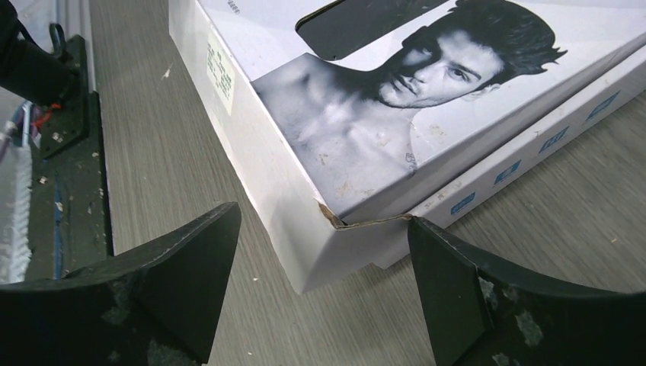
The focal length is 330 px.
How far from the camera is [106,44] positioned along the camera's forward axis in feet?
1.474

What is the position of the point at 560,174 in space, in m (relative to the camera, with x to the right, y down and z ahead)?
(0.142, -0.006, 0.196)

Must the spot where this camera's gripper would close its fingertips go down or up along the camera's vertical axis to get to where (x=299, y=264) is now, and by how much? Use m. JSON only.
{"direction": "down", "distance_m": 0.020}

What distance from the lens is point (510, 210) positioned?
199 millimetres

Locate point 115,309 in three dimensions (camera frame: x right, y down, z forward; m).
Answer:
(-0.042, 0.025, 0.065)

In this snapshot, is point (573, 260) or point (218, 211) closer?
point (218, 211)

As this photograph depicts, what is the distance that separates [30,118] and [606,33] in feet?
1.959

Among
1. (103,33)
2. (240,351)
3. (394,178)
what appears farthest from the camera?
(103,33)

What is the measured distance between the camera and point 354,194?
124mm

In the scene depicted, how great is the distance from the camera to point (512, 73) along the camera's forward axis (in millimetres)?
137

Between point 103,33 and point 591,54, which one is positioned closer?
point 591,54

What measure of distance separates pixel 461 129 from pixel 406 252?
0.303 ft

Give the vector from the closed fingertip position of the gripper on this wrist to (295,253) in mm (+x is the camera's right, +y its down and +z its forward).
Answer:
(-11, 15, 2)

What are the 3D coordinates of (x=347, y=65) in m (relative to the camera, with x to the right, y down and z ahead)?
(0.011, -0.057, 0.159)

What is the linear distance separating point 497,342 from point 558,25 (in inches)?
5.76

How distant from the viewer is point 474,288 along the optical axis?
81 millimetres

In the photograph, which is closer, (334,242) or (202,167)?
(334,242)

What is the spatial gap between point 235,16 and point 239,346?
216 millimetres

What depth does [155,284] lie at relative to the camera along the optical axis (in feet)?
0.263

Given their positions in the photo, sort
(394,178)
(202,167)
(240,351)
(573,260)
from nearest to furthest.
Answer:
(394,178)
(573,260)
(240,351)
(202,167)

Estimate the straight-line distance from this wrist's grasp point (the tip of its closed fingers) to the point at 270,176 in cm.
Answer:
3.3

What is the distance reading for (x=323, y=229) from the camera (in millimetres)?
124

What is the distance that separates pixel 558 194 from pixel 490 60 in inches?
4.02

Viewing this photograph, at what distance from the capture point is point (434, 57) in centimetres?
15.0

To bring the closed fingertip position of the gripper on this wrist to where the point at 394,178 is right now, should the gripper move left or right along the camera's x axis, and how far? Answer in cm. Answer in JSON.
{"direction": "right", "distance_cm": 2.9}

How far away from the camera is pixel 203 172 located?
29.9 centimetres

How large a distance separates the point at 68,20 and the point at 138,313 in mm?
640
